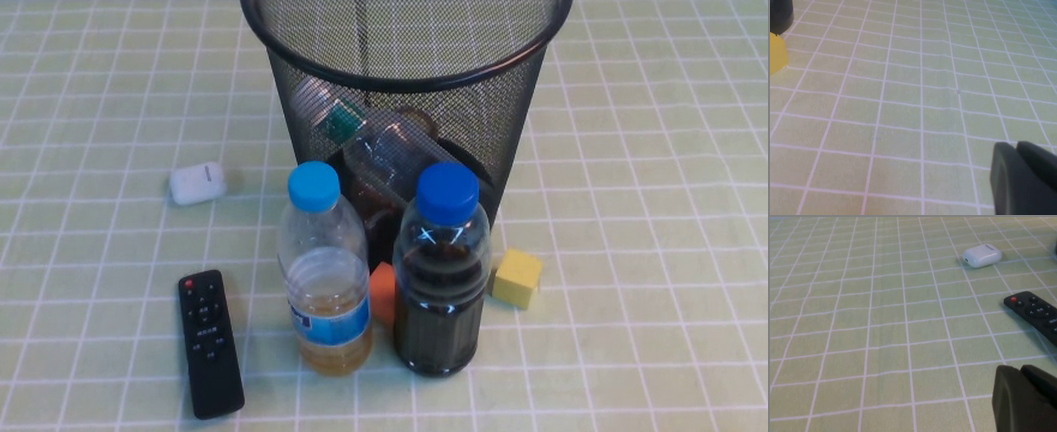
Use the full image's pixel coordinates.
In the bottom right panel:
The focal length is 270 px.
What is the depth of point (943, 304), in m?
0.366
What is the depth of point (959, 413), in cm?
24.2
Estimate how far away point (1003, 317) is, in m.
0.332
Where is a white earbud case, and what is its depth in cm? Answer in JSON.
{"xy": [981, 255], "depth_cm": 41.7}
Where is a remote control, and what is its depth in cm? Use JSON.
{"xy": [1034, 309], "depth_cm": 31.8}
